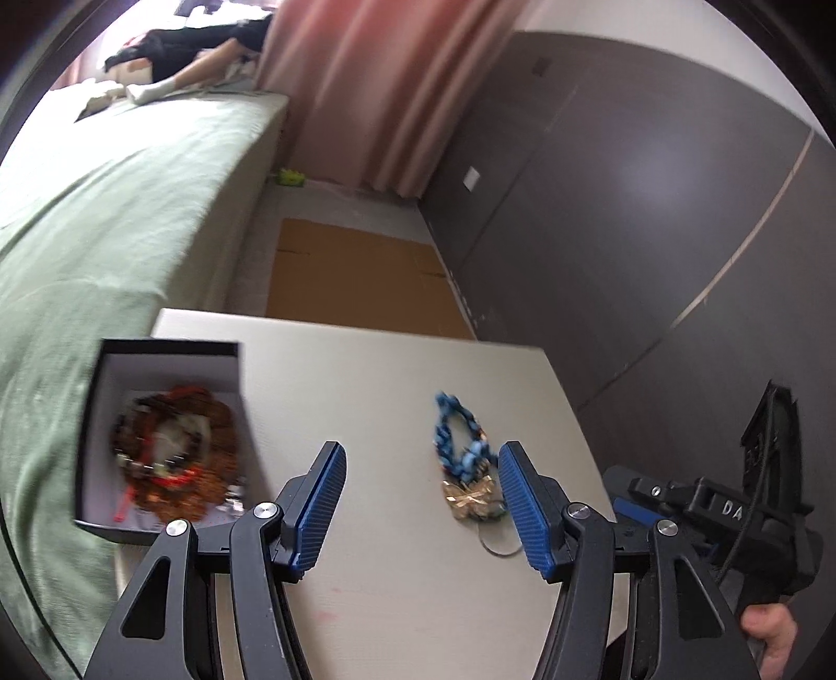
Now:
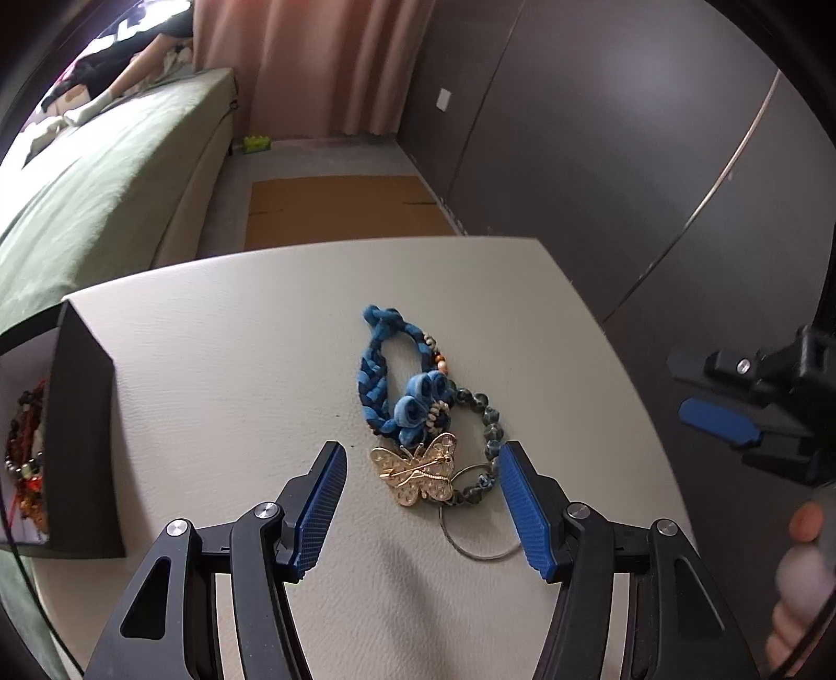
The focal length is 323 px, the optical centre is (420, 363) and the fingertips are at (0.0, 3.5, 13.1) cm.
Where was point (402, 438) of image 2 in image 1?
[463, 478]
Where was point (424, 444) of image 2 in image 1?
[475, 482]
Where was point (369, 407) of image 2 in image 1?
[444, 458]
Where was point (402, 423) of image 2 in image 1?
[467, 470]
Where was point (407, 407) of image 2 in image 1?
[471, 460]
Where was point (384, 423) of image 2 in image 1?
[454, 468]
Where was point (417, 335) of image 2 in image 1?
[469, 416]
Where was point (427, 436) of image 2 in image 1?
[476, 478]
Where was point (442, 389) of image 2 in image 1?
[486, 452]
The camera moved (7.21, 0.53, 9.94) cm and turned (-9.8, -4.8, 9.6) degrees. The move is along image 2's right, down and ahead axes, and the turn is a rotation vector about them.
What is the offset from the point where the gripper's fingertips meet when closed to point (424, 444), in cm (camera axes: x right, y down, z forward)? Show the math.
Same point in image 1: (475, 482)
Lens distortion: too large to triangulate
Depth ≈ 14.4 cm
Right of the camera = (x - centre x) × depth / focal length = (424 - 420) × 14.4 / 323 = 0.2 cm
Down from the camera = (y - centre y) × depth / focal length = (444 - 363) × 14.4 / 323 = 3.6 cm
From the fingertips = (right, down, depth) - fingertips = (0.2, 3.6, 14.4) - (0.0, 3.5, 13.1) = (0.2, 0.1, 1.3) cm
Between the fingers? maybe
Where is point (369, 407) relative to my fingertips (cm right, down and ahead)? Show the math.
Same point in image 1: (444, 458)
Lens distortion: small
Without the rotation = (444, 458) rotated by (9.8, 4.8, -9.6) degrees = (481, 394)
Shift in x = 481 - 369 = 112 px
Pixels from centre = 481 - 420 = 61 px
Depth = (focal length × move right - pixels from centre × move ahead) / shift = (323 × 7.21 - 61 × 9.94) / 112 = (2328.83 - 606.34) / 112 = 1722.49 / 112 = 15.4 cm
Right of the camera = (x - centre x) × depth / focal length = (369 - 420) × 15.4 / 323 = -2.4 cm
Down from the camera = (y - centre y) × depth / focal length = (407 - 363) × 15.4 / 323 = 2.1 cm
From the fingertips = (right, down, depth) - fingertips = (-2.4, 2.1, 15.4) - (0.0, 3.5, 13.1) = (-2.4, -1.4, 2.3) cm
Between the fingers? no
